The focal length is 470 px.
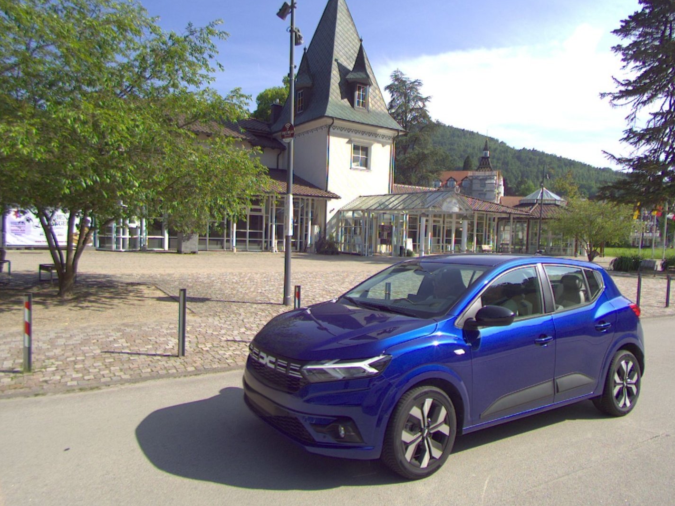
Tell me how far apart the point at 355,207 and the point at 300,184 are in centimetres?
428

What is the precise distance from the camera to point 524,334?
3.80 m

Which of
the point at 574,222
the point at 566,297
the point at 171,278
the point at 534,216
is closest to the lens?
the point at 566,297

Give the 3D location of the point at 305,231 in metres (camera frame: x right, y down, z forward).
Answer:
(-1.96, -1.26, 28.34)

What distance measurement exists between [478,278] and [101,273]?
1105 centimetres

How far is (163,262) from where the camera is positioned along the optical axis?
15923 millimetres

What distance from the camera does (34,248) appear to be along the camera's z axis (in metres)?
19.1

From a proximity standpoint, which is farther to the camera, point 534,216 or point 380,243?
point 534,216

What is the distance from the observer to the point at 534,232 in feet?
147

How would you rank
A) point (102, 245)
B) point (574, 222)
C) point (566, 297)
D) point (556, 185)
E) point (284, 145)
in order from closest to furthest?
1. point (566, 297)
2. point (284, 145)
3. point (102, 245)
4. point (574, 222)
5. point (556, 185)

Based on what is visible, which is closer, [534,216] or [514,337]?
[514,337]

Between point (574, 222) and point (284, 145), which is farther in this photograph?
point (574, 222)

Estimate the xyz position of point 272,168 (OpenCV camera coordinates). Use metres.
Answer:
(-4.38, -5.41, 31.19)

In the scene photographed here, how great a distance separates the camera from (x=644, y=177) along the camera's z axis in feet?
96.2

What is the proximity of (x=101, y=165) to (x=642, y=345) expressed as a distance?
25.7 ft

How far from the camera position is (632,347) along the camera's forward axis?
4.83 metres

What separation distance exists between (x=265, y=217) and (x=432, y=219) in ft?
46.1

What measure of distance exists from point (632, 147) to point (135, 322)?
29.5m

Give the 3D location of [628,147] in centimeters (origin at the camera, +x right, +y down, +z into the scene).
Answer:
(1686, -586, 2811)

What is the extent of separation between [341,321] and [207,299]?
663 cm

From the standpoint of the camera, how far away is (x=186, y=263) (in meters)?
16.2

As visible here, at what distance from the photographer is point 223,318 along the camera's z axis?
8.37 meters

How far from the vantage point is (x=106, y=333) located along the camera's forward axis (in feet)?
22.0
